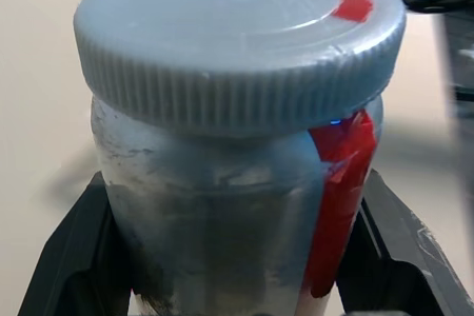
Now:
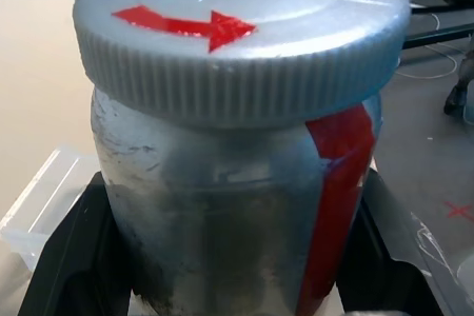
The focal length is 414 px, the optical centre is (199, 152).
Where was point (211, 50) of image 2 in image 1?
moved
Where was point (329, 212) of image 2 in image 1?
on the gripper
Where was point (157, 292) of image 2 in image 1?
on the gripper
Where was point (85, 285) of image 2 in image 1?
on the gripper
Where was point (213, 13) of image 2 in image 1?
moved
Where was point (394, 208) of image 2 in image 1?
on the gripper
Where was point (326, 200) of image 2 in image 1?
on the gripper
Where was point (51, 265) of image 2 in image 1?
on the gripper
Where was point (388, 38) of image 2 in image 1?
on the gripper
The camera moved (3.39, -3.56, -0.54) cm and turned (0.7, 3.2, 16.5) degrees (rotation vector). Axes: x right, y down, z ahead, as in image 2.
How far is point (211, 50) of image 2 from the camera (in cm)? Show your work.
Match in image 1: it moved, so can't triangulate
Depth: about 6.3 cm
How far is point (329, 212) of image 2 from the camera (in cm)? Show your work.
Match in image 1: it moves with the camera, so can't triangulate
Depth: about 8.4 cm
